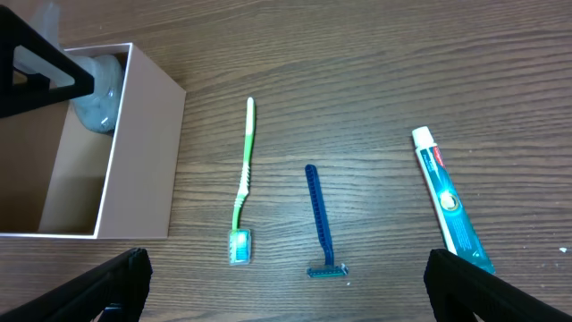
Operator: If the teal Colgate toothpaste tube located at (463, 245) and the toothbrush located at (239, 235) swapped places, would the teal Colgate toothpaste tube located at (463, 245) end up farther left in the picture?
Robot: yes
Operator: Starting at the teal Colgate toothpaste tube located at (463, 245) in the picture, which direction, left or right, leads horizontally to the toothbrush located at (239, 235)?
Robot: left
